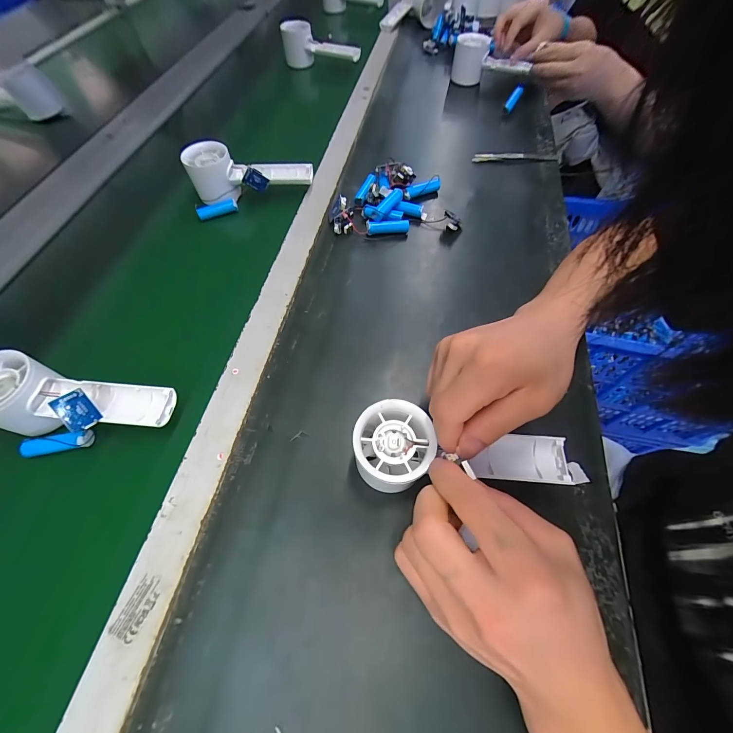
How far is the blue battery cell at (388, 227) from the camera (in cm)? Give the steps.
Edge pixels: (366, 228), (409, 227)
Physical size ≈ 5.3 cm
Size in pixels = √((409 − 366)² + (228 − 227)²) = 43 px
Focal length ≈ 320 px
Distance from the camera = focal length × physical size ÷ size in pixels = 320 × 5.3 ÷ 43 = 39.4 cm
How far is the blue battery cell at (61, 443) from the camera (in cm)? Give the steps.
Edge pixels: (19, 450), (95, 436)
Physical size ≈ 6.5 cm
Size in pixels = √((95 − 19)² + (450 − 436)²) = 77 px
Distance from the camera = focal length × physical size ÷ size in pixels = 320 × 6.5 ÷ 77 = 27.0 cm
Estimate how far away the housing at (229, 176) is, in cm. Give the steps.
Edge pixels: (191, 182), (311, 164)
Physical size ≈ 15.7 cm
Size in pixels = √((311 − 191)² + (182 − 164)²) = 121 px
Distance from the camera = focal length × physical size ÷ size in pixels = 320 × 15.7 ÷ 121 = 41.5 cm
